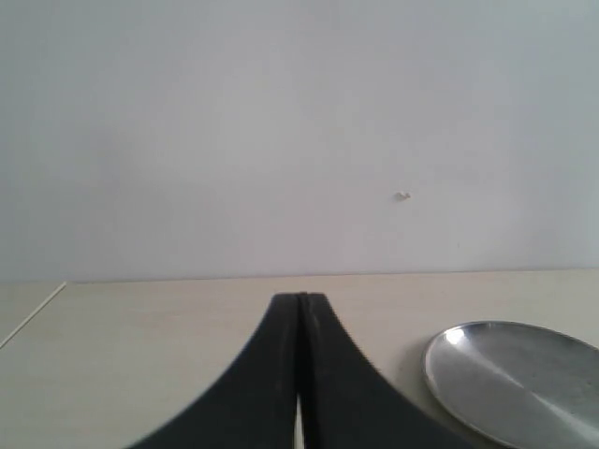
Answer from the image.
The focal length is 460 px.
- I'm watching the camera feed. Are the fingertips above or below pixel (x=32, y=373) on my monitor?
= above
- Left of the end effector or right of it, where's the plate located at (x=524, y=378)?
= right
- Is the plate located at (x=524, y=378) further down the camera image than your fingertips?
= yes
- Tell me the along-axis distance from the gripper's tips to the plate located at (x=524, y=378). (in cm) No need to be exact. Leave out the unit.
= 27
